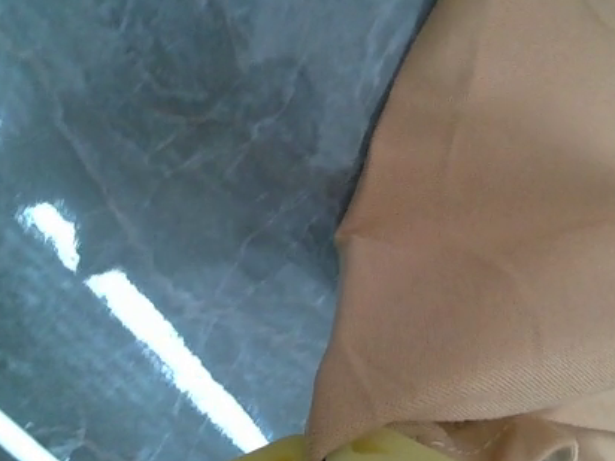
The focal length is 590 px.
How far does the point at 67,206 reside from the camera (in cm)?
12.2

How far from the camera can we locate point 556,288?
0.13 m

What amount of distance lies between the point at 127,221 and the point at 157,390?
43mm

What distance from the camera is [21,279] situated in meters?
0.12

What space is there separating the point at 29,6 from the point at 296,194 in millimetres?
63

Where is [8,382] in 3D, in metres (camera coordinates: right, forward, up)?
(-0.068, 0.132, -0.035)

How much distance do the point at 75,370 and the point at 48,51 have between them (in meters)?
0.07

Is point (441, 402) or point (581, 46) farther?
point (581, 46)

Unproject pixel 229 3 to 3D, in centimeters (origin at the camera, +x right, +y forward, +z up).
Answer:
(-1.5, 11.4, 4.4)

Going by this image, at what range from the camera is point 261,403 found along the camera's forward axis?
0.15m

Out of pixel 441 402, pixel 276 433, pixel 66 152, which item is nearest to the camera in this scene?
pixel 441 402

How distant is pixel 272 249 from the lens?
0.439ft

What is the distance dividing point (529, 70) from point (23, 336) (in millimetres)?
125

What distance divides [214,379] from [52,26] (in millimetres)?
85

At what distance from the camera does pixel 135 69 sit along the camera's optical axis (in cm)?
11.5

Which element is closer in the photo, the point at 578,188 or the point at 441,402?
the point at 441,402

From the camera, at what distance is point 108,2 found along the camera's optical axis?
0.11 m

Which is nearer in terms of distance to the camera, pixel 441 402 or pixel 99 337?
pixel 441 402

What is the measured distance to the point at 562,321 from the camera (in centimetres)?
12.1

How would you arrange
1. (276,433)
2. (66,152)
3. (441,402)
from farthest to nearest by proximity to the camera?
1. (276,433)
2. (66,152)
3. (441,402)

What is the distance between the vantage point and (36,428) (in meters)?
0.14

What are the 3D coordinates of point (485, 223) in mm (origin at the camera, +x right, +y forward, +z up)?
(40, 130, 2)
